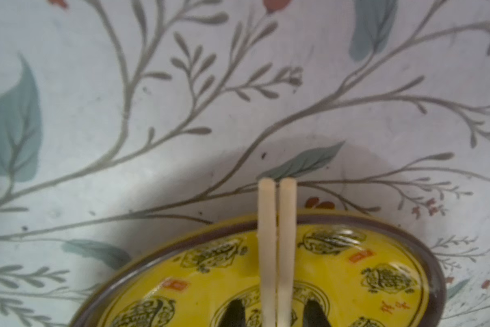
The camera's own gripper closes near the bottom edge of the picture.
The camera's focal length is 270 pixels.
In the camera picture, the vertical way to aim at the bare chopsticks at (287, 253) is up.
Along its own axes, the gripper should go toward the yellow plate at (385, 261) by 4 centimeters right and 0 centimeters up.
